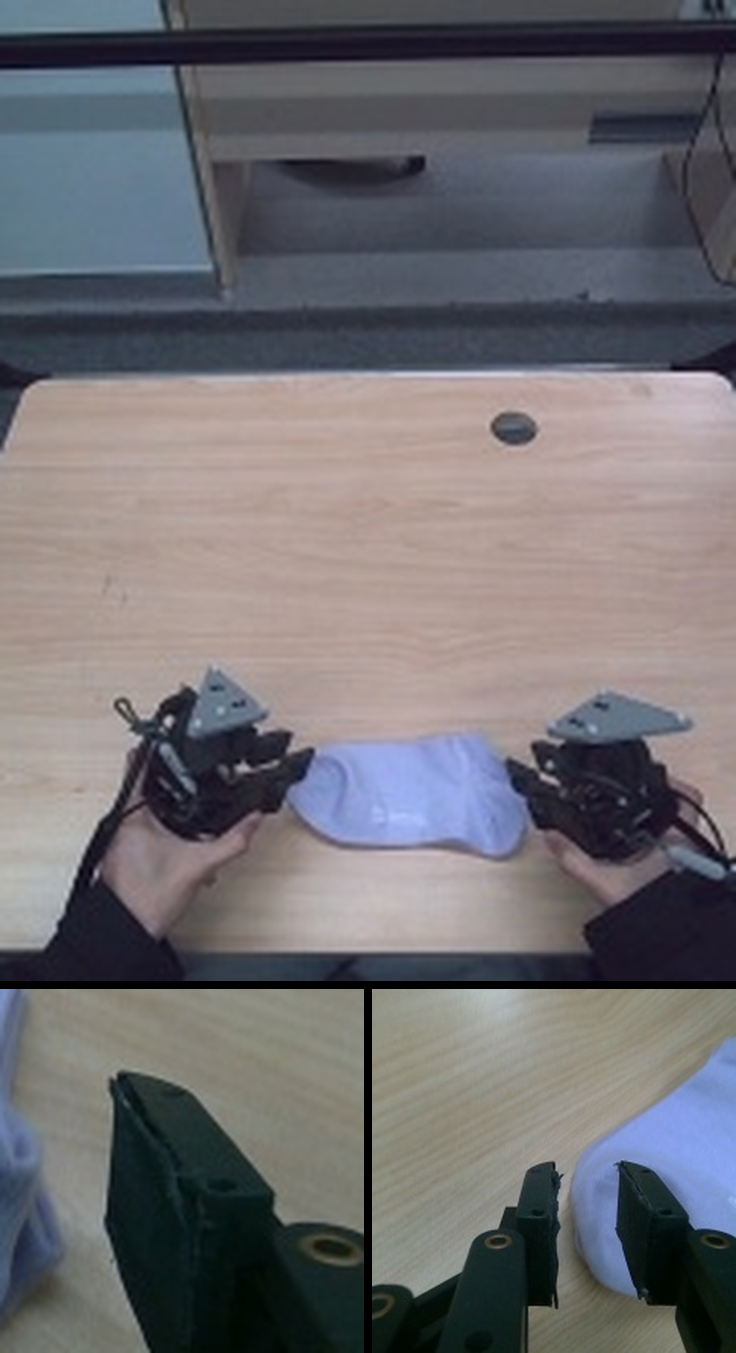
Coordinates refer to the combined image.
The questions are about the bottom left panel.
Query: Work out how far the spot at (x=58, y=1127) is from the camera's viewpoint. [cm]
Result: 15.0 centimeters.
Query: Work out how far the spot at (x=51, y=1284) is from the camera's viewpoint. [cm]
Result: 13.6 centimeters.
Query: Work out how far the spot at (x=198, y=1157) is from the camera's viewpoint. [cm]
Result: 8.3 centimeters.
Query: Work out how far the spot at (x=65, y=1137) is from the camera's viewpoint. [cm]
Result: 15.0 centimeters.
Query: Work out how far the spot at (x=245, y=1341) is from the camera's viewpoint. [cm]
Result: 8.2 centimeters.
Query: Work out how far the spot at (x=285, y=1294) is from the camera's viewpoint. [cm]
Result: 7.3 centimeters.
